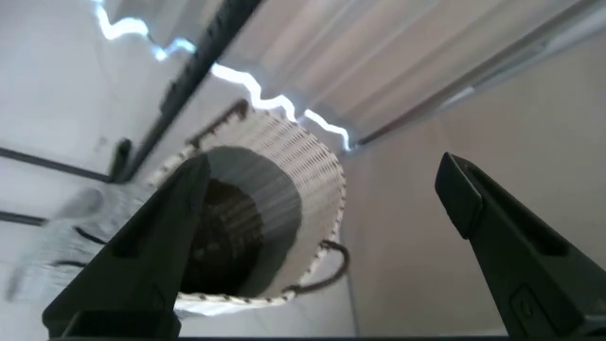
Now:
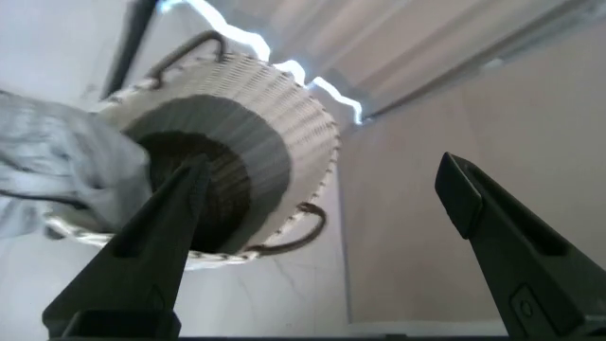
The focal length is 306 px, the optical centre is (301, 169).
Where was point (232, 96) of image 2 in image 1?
[245, 144]
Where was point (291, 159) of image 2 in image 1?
[300, 197]
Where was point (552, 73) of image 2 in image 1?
[520, 101]
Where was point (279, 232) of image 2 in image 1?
[310, 271]
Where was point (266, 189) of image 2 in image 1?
[276, 225]
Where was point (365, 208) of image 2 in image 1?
[363, 231]
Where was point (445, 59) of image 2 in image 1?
[423, 87]
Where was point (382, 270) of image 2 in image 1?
[386, 290]
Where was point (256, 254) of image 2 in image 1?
[293, 294]
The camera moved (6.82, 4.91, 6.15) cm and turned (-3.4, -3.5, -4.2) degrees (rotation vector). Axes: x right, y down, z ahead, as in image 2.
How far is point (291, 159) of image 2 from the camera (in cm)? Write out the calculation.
Match in image 1: (300, 197)
Lens distortion: small
Without the rotation = (300, 197) rotated by (3.4, 3.5, 4.2) degrees = (317, 179)
Shift in x = 317 - 291 = 26 px
Pixels from centre = 317 - 301 = 16 px
Depth = (focal length × move right - pixels from centre × move ahead) / shift = (306 × 6.82 - 16 × 6.15) / 26 = (2086.92 - 98.4) / 26 = 1988.52 / 26 = 76.5 cm
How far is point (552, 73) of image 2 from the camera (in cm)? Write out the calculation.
Match in image 1: (520, 101)
Lens distortion: small
Without the rotation = (520, 101) rotated by (3.4, 3.5, 4.2) degrees = (558, 96)
Shift in y = 96 - 73 = 23 px
Pixels from centre = 96 - 169 = -73 px
Depth = (focal length × move down - pixels from centre × move ahead) / shift = (306 × 4.91 - (-73) × 6.15) / 23 = (1502.46 - (-448.95)) / 23 = 1951.41 / 23 = 84.8 cm
